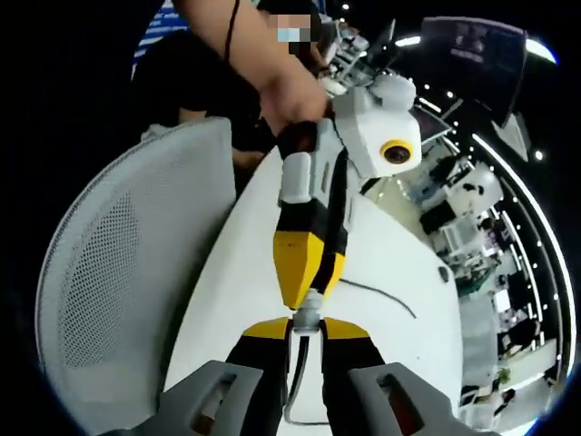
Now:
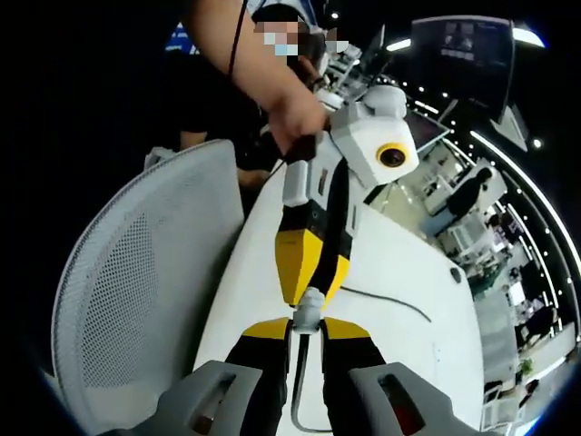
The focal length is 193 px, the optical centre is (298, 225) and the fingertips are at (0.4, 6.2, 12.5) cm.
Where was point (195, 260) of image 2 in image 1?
[182, 238]
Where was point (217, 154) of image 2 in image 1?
[212, 132]
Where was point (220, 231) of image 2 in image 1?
[209, 210]
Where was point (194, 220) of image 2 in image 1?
[184, 197]
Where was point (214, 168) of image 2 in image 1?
[209, 146]
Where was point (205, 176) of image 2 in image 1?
[199, 154]
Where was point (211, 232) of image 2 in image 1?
[200, 211]
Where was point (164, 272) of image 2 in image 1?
[148, 251]
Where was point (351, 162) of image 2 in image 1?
[352, 153]
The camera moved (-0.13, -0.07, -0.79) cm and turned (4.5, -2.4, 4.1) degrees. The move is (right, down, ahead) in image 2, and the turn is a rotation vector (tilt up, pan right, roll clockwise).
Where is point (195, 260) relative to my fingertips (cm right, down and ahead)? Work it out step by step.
Match in image 1: (182, 238)
Lens distortion: too large to triangulate
Depth ≈ 25.2 cm
Right of the camera ≈ -15.3 cm
Down from the camera ≈ 5.2 cm
From the fingertips = (right, down, depth) − fingertips = (-15.3, 5.2, 25.2) − (0.4, 6.2, 12.5) = (-15.7, -1.0, 12.7) cm
Between the fingers? no
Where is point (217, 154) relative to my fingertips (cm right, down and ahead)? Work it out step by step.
Match in image 1: (212, 132)
Lens distortion: too large to triangulate
Depth ≈ 24.0 cm
Right of the camera ≈ -11.4 cm
Down from the camera ≈ -9.9 cm
From the fingertips = (right, down, depth) − fingertips = (-11.4, -9.9, 24.0) − (0.4, 6.2, 12.5) = (-11.8, -16.1, 11.5) cm
Between the fingers? no
